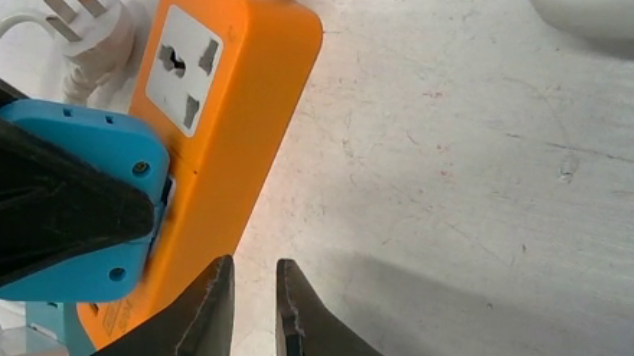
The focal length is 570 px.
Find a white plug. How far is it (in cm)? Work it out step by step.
Location: (95, 36)
Endpoints: (61, 47), (134, 30)
Size in pixels = √((134 - 61)² + (47 - 30)²) = 75 px
True size ≈ 3.3 cm
Depth = focal length × true size / size in pixels = 570 × 3.3 / 75 = 25.1 cm
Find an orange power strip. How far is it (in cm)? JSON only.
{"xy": [234, 49], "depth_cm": 16.5}
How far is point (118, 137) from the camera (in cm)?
17.2
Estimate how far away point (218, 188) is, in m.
0.191
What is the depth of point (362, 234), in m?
0.173
